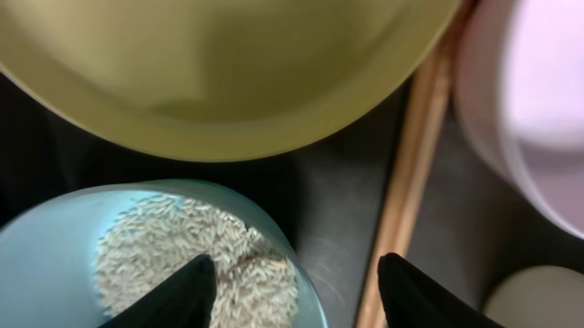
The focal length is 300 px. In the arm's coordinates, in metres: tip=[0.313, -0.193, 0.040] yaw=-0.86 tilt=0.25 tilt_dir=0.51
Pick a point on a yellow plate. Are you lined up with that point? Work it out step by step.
Yellow plate: at (199, 80)
Going straight down, the gripper lands at: (287, 215)
Error right in the picture ≈ -0.038 m
Error up in the picture ≈ 0.062 m
Picture right, in the arm's axes = (cos(yaw), sin(yaw)) = (cos(-0.86), sin(-0.86)) = (0.652, -0.758)
Picture up, in the arm's axes = (-sin(yaw), cos(yaw)) = (0.758, 0.652)
Move = error right × picture right + error up × picture up = -0.038 × (0.652, -0.758) + 0.062 × (0.758, 0.652) = (0.022, 0.069) m
Goal = tip + move = (0.313, -0.193) + (0.022, 0.069) = (0.335, -0.124) m
Length of the move = √(0.022² + 0.069²) = 0.072 m
Lined up (within 0.02 m)? 0.072 ≥ 0.02, so no
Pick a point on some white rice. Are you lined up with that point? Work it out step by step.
White rice: at (175, 228)
Going straight down, the gripper lands at: (287, 215)
Error right in the picture ≈ -0.049 m
Error up in the picture ≈ -0.002 m
Picture right, in the arm's axes = (cos(yaw), sin(yaw)) = (cos(-0.86), sin(-0.86)) = (0.652, -0.758)
Picture up, in the arm's axes = (-sin(yaw), cos(yaw)) = (0.758, 0.652)
Move = error right × picture right + error up × picture up = -0.049 × (0.652, -0.758) + (-0.002) × (0.758, 0.652) = (-0.033, 0.036) m
Goal = tip + move = (0.313, -0.193) + (-0.033, 0.036) = (0.280, -0.157) m
Length of the move = √((-0.033)² + 0.036²) = 0.049 m
Lined up (within 0.02 m)? 0.049 ≥ 0.02, so no
